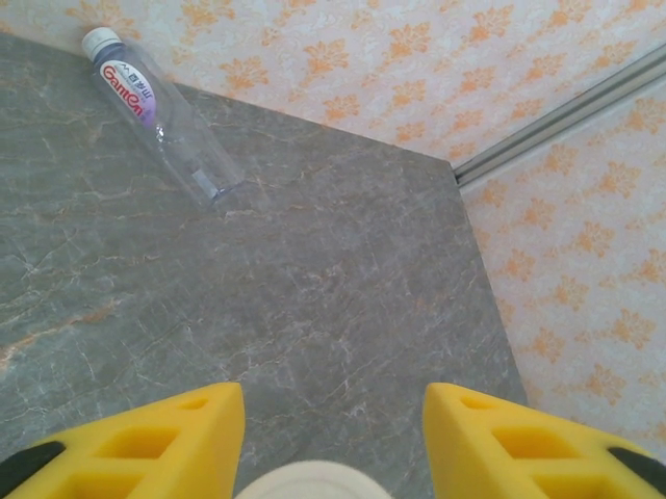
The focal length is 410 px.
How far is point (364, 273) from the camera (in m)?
0.513
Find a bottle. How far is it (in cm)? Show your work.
Location: (164, 122)
Edge pixels: (89, 32), (226, 192)
Span in the image = sqrt((226 - 89)^2 + (192 - 32)^2) = 211 px
Real span: about 18.1 cm
Distance = focal length * real span / span in the image = 410 * 18.1 / 211 = 35.2 cm
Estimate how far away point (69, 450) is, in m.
0.062
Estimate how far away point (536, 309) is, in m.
0.689
